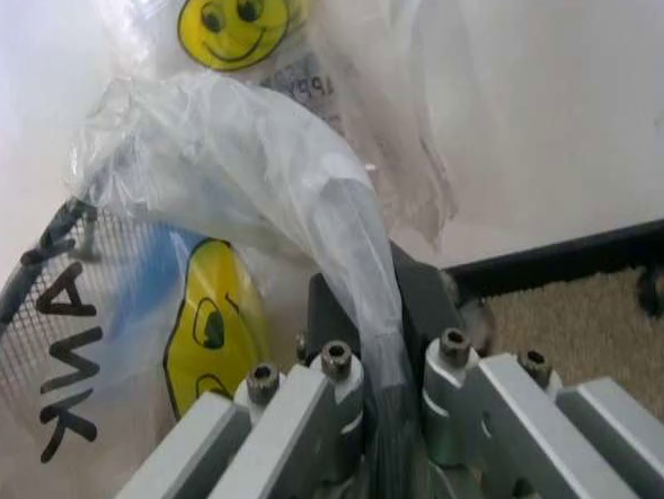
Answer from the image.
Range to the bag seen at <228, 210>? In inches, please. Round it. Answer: roughly 5 inches
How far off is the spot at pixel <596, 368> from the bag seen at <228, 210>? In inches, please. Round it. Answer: roughly 18 inches
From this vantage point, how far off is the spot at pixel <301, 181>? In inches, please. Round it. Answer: roughly 4 inches
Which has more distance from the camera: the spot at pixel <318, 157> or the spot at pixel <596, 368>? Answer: the spot at pixel <596, 368>
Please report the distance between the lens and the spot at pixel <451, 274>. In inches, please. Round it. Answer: roughly 20 inches
